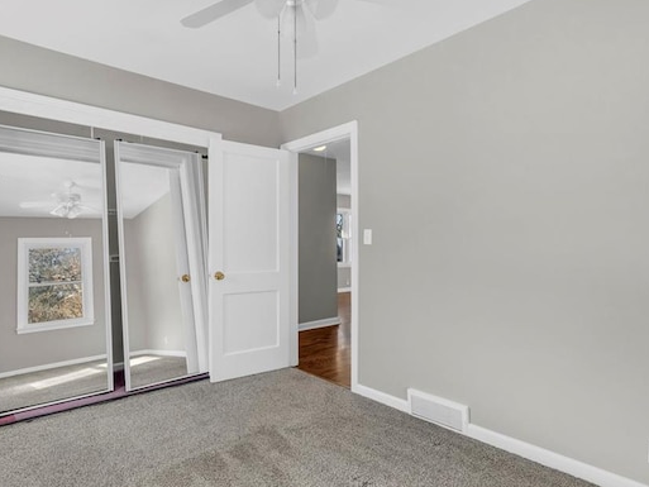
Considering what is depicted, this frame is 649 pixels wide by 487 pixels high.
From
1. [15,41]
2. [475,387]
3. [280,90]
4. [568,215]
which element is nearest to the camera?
[568,215]

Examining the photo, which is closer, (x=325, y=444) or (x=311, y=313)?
(x=325, y=444)

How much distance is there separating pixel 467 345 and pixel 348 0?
218cm

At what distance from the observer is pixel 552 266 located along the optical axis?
207cm

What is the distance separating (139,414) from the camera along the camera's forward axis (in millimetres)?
2855

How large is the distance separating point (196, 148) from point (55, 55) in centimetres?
113

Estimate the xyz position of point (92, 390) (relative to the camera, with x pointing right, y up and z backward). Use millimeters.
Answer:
(-1748, -1116, -3142)

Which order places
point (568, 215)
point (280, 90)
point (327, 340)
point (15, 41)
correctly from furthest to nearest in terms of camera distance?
point (327, 340), point (280, 90), point (15, 41), point (568, 215)

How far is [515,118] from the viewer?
7.33 ft

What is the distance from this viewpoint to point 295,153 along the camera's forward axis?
4.03 m

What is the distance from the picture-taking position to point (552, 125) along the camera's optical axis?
81.8 inches

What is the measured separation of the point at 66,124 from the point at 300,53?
1.87 metres

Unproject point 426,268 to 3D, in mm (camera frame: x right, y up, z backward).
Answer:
(707, -174, -2691)

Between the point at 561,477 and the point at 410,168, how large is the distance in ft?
6.63

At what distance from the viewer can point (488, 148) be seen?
2.36 meters

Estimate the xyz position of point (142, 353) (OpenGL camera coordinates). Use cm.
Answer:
(-147, -89, -333)

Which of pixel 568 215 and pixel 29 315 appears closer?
pixel 568 215

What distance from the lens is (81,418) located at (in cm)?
280

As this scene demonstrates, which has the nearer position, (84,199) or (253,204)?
(84,199)

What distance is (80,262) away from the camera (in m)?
3.13

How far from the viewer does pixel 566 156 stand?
2020mm

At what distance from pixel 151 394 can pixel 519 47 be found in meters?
3.53

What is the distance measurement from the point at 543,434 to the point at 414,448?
714 mm
